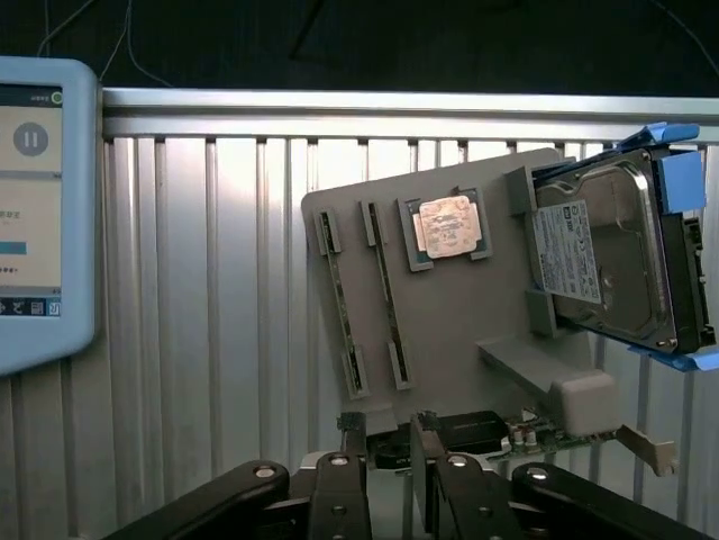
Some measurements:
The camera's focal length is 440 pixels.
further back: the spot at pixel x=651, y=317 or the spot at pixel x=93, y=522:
spot at pixel x=93, y=522
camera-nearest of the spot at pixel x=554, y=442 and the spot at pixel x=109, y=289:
spot at pixel x=554, y=442
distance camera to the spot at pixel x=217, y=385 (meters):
0.36
